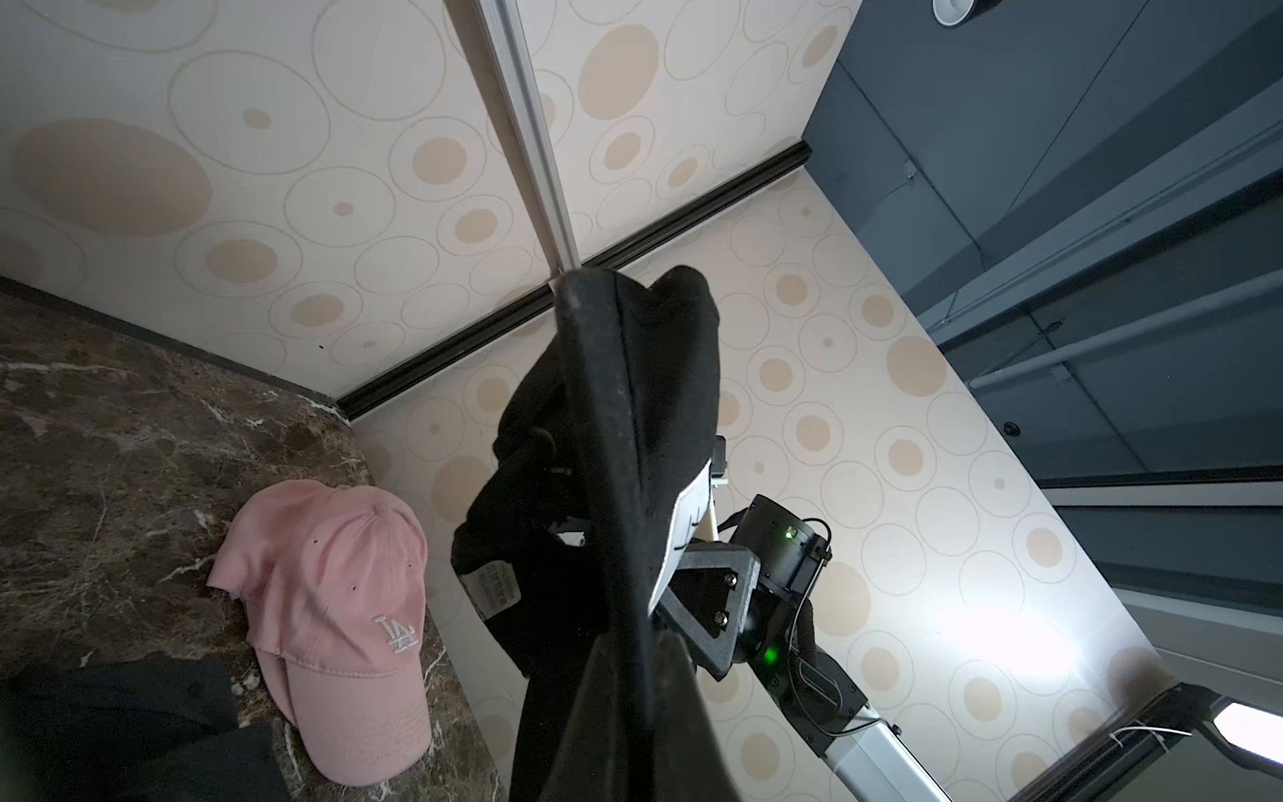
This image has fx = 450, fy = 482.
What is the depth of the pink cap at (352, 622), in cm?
41.0
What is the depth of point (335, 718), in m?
0.369
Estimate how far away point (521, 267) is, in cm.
73.3
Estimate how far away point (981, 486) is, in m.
0.747
